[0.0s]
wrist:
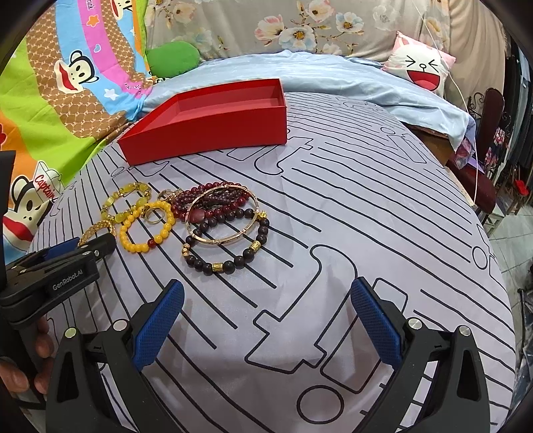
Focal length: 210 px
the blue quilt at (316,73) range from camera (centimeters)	50.5
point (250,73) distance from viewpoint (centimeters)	51.5
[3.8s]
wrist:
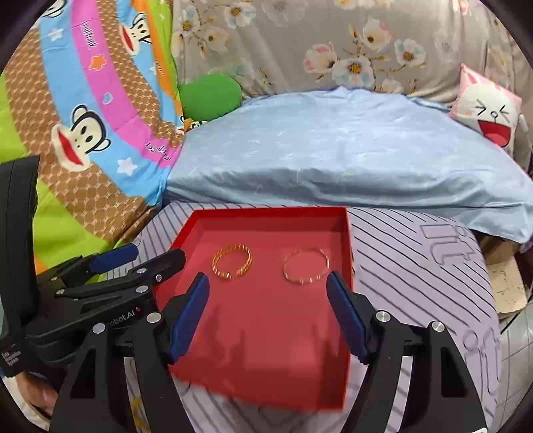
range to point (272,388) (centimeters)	15.9
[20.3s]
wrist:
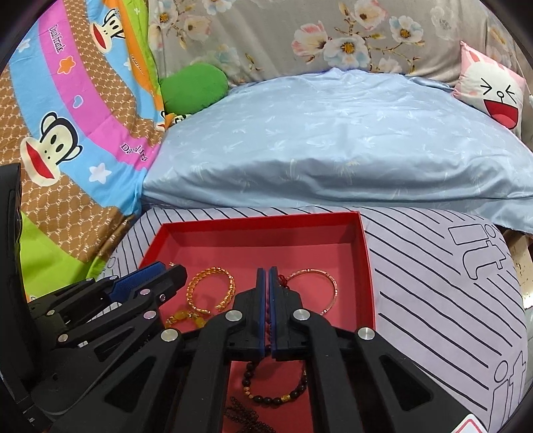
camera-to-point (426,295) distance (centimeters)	14.9
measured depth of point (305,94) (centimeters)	59.1
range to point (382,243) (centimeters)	20.5
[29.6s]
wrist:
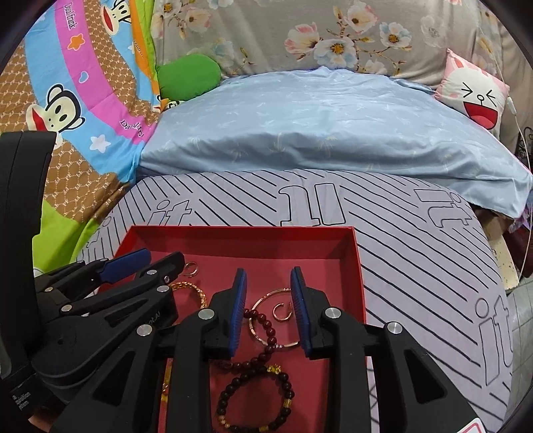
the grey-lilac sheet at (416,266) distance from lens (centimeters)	17.2
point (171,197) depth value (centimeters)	32.4
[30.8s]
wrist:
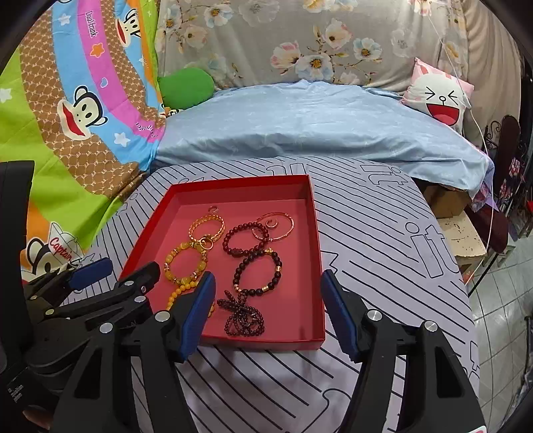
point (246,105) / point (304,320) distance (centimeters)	82.8
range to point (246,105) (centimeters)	76.0
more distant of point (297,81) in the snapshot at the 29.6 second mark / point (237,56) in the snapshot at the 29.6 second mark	point (237,56) in the snapshot at the 29.6 second mark
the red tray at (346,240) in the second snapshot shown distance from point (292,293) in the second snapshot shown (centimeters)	9.3
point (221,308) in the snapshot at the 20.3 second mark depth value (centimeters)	20.0
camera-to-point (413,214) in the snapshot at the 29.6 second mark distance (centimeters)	21.9
